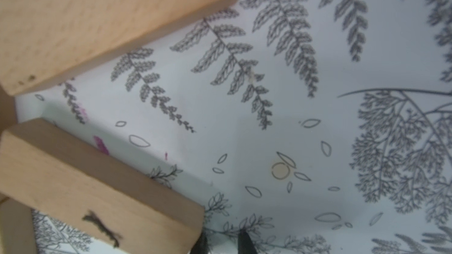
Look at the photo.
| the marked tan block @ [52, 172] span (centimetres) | 7.5 |
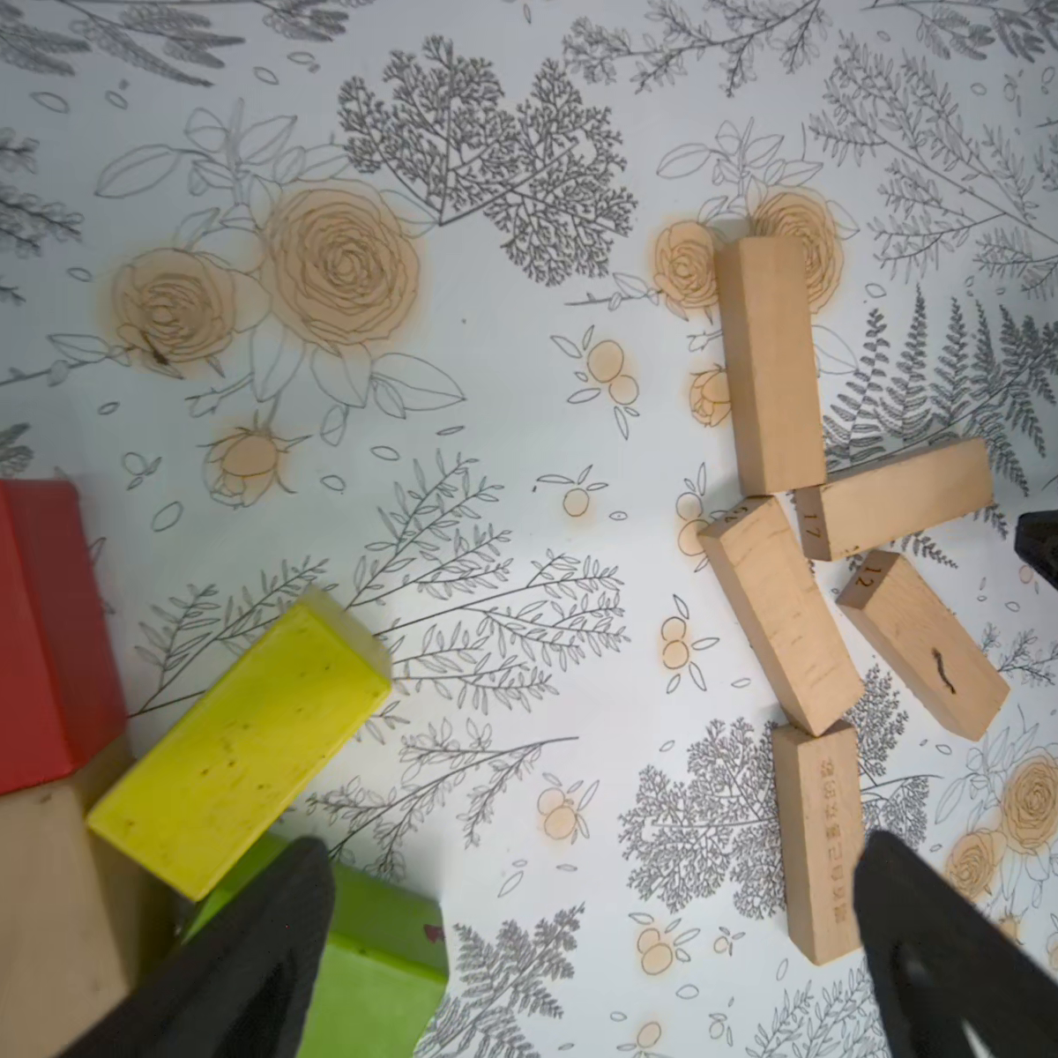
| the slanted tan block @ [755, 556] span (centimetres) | 7.7 |
